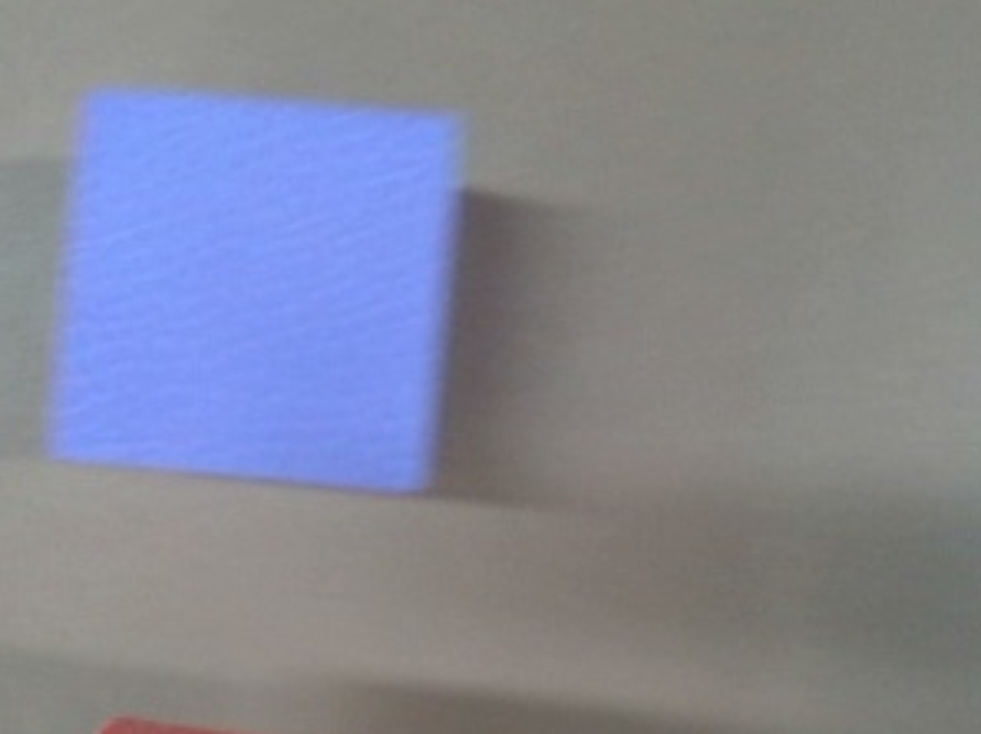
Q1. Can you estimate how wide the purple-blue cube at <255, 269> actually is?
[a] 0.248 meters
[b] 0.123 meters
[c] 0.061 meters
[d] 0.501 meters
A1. c

